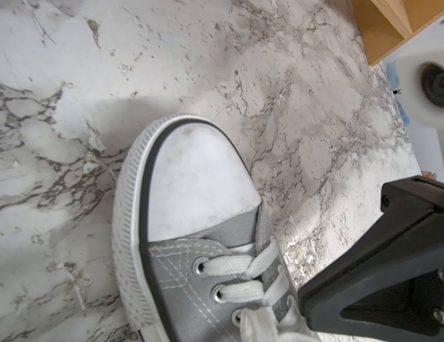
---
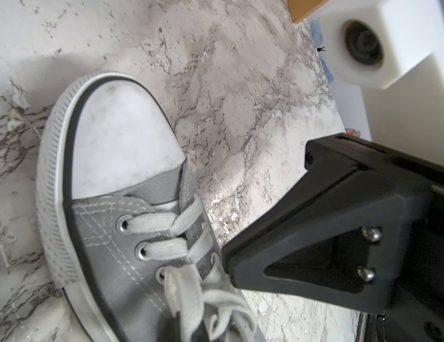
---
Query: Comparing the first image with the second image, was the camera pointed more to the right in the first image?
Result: no
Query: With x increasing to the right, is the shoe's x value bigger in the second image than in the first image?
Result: no
